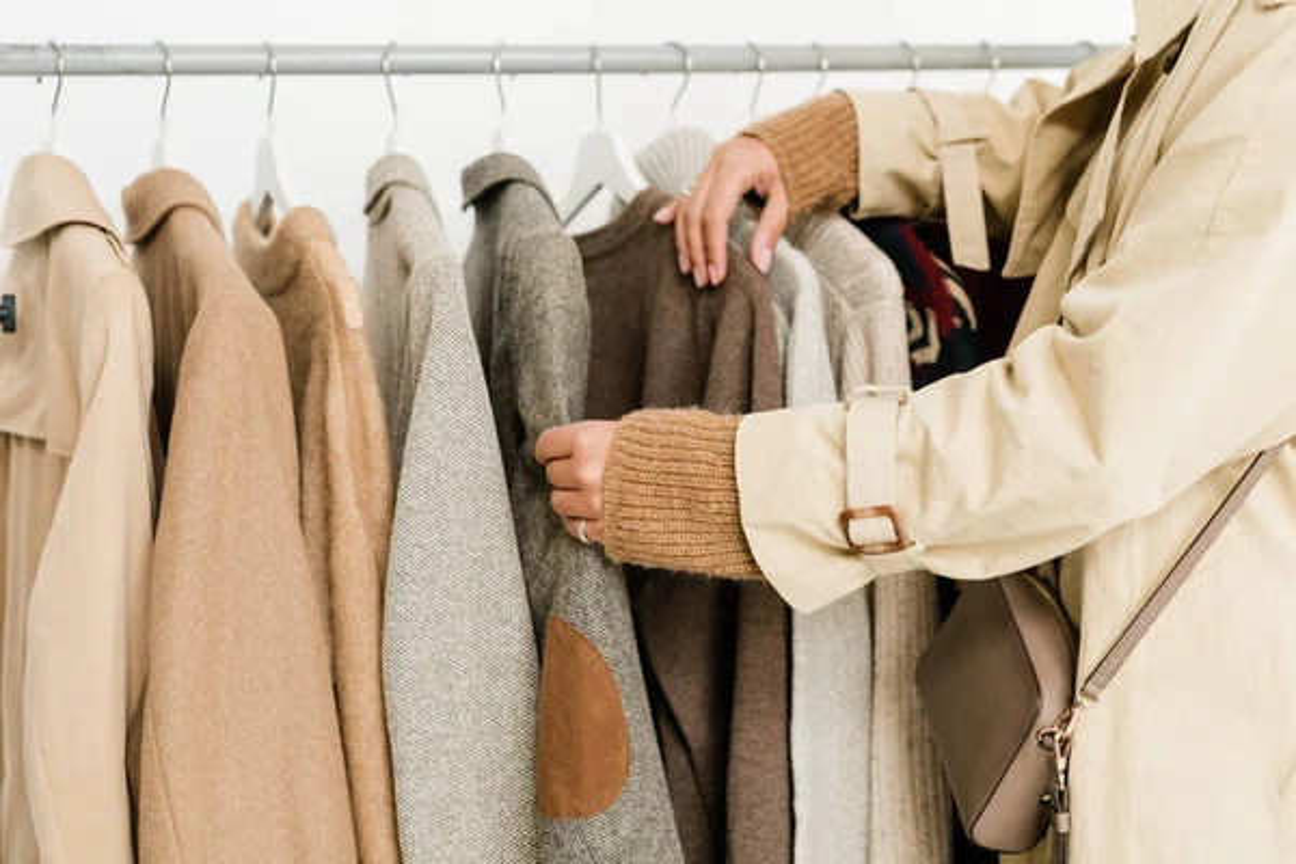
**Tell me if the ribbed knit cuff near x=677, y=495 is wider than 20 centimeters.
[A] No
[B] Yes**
A

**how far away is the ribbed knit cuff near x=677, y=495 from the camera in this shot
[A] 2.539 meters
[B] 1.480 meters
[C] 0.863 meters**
B

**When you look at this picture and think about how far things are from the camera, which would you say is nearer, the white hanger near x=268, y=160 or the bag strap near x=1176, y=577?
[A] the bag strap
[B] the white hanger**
A

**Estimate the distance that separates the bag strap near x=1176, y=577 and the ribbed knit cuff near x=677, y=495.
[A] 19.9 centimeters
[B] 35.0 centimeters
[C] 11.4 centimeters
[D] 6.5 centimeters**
B

